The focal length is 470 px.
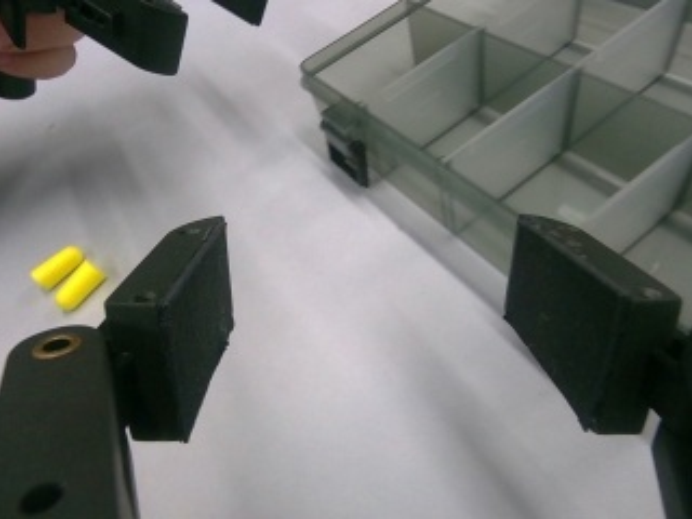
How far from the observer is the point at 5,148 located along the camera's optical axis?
0.33 metres

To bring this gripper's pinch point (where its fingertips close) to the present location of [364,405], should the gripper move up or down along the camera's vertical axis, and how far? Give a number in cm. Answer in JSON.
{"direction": "down", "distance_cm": 4.4}

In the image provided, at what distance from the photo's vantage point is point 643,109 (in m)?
0.16

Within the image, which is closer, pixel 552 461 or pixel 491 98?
pixel 552 461

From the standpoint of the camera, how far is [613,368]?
0.224 feet

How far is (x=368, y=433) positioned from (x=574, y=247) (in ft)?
0.34

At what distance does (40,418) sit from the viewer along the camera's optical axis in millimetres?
55

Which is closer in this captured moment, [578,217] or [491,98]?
[578,217]

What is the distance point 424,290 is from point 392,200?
50mm

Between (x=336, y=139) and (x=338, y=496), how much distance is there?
138 millimetres

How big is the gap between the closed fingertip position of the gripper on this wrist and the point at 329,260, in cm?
8.9

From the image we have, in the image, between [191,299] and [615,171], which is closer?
[191,299]

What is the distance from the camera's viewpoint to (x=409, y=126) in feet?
0.69

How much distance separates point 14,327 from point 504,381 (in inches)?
8.88

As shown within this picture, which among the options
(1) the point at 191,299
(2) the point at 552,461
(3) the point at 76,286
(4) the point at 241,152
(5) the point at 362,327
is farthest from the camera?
(4) the point at 241,152

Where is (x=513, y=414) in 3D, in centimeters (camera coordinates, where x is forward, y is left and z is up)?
(14.9, -5.3, -4.9)

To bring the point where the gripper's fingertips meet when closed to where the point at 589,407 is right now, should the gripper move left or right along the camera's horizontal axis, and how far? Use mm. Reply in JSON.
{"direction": "right", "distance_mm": 31}

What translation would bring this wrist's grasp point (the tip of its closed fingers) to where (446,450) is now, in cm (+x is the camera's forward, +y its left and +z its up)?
(3.4, -2.5, -5.3)

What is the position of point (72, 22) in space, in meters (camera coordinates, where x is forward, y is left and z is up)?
(0.152, 0.090, 0.078)

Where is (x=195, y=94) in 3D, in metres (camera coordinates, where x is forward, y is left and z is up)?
(0.305, 0.099, 0.109)

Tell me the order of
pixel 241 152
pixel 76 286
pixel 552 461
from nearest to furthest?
1. pixel 552 461
2. pixel 76 286
3. pixel 241 152

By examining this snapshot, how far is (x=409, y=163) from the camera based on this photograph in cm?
17.5

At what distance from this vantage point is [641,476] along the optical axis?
5.17 inches

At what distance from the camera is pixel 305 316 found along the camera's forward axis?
187mm

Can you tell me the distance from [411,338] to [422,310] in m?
0.01

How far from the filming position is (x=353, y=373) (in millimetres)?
169

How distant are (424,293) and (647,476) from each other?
3.43 inches
